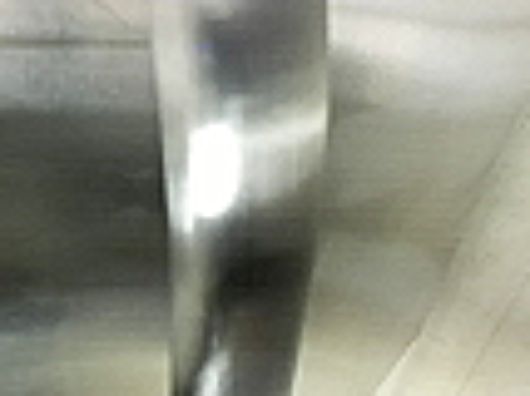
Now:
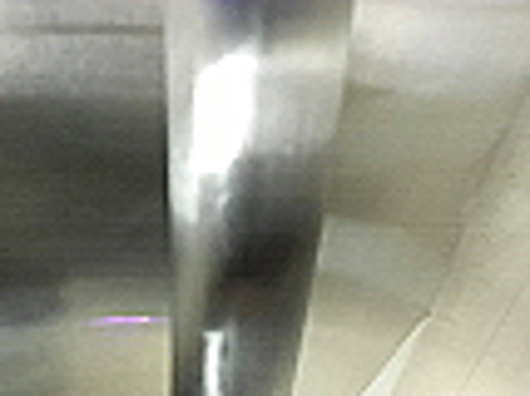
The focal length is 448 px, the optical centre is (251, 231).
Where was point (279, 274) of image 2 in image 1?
on the gripper
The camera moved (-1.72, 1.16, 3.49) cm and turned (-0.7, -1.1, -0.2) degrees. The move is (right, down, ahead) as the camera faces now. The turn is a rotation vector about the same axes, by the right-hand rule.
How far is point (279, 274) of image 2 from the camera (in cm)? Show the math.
Match in image 1: it moves with the camera, so can't triangulate
Depth by eye ≈ 10.1 cm
